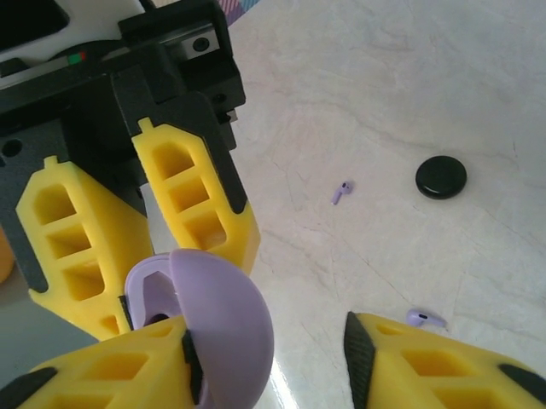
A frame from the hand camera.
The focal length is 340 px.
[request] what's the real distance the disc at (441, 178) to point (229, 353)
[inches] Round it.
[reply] 13 inches
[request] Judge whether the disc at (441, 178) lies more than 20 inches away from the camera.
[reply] no
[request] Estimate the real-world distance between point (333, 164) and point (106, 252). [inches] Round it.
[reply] 14 inches
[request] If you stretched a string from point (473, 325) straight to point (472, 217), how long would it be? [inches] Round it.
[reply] 4 inches
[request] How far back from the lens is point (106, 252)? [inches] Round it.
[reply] 4 inches
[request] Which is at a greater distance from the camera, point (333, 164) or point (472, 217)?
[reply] point (333, 164)
